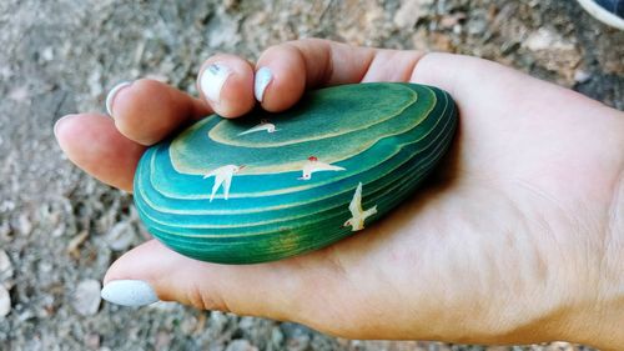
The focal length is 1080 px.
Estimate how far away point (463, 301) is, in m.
0.311
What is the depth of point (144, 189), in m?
0.313
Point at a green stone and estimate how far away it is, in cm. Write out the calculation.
Location: (292, 173)
Opposite edges: (142, 217), (454, 123)
Apparent size = sqrt((454 - 142)^2 + (217 - 123)^2) = 326 px
Physical size: about 9.0 cm
Depth = focal length * physical size / apparent size = 1080 * 9.0 / 326 = 29.8 cm
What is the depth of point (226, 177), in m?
0.295
